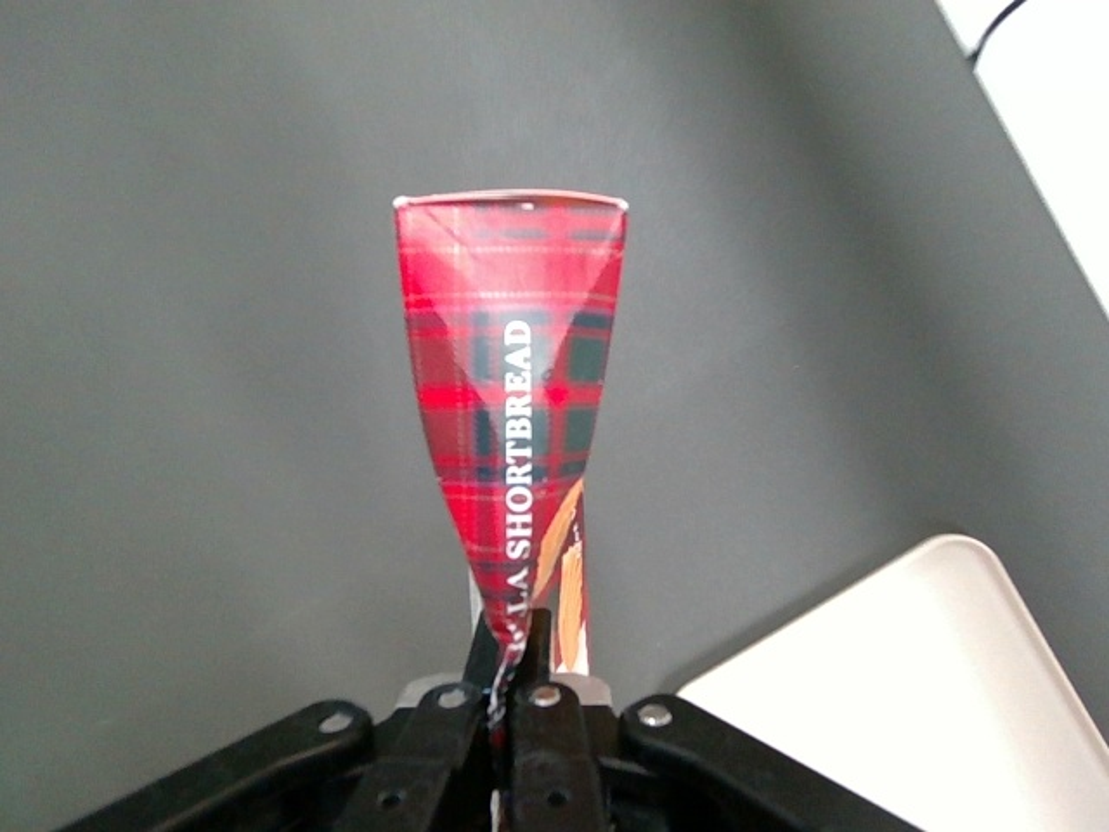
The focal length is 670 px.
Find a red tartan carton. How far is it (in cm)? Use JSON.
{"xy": [510, 273], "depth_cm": 10.7}
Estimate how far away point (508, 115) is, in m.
0.468
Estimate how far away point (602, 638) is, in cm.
48.4
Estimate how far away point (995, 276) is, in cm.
47.4
